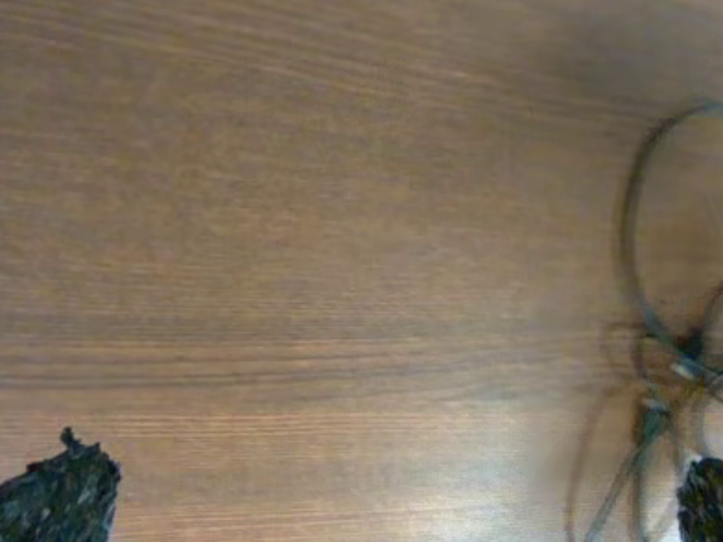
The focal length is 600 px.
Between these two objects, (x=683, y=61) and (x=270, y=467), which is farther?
(x=683, y=61)

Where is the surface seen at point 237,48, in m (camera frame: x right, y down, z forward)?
(-0.065, -0.117, 0.322)

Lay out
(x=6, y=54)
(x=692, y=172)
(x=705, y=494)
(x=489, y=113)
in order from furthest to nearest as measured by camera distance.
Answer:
(x=692, y=172) > (x=489, y=113) > (x=6, y=54) > (x=705, y=494)

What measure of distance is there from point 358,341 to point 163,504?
0.406ft

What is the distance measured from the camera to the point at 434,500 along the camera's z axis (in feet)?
1.085

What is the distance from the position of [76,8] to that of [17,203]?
0.329 ft

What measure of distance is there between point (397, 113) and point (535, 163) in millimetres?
92

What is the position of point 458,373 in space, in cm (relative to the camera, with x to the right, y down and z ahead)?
(5.6, 5.9, 34.0)

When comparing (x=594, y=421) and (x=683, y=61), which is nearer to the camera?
(x=594, y=421)

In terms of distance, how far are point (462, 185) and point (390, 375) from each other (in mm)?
118

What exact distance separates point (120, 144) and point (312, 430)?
0.568 ft

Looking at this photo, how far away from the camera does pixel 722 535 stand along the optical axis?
0.082 metres

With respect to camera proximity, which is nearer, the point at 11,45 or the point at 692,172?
the point at 11,45

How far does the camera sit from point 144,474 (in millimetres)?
295

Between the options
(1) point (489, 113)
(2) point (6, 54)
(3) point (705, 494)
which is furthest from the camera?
(1) point (489, 113)

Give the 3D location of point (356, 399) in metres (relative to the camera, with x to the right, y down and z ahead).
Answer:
(-0.002, 0.069, 0.324)

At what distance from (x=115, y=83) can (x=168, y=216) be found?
70mm

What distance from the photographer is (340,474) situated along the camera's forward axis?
31.9 cm

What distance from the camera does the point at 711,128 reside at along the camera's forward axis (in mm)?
401

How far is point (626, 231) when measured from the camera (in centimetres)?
37.6

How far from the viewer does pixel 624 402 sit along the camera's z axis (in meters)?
0.367

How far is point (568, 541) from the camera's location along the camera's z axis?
35.0cm

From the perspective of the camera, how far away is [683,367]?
37.8 cm
